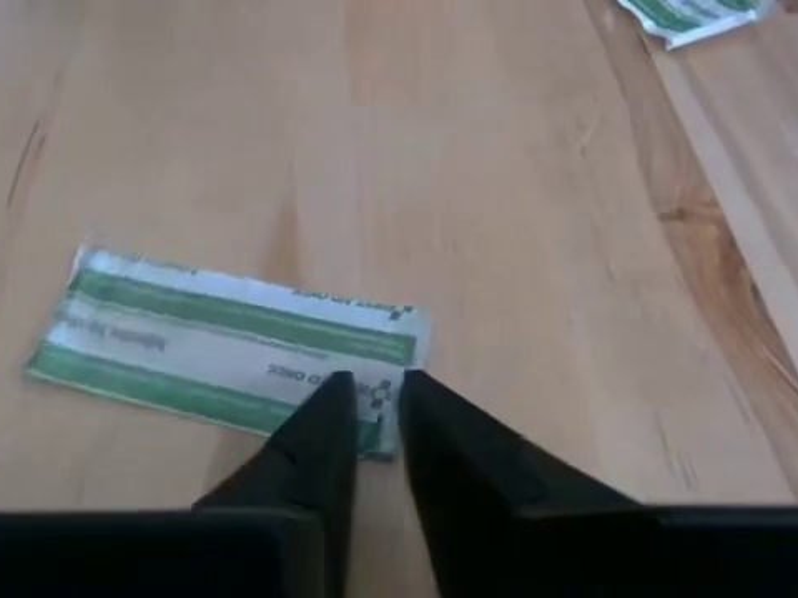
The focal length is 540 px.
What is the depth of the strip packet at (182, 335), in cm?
8.4
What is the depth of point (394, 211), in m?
0.090
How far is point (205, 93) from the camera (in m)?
0.102
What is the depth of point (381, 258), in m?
0.087
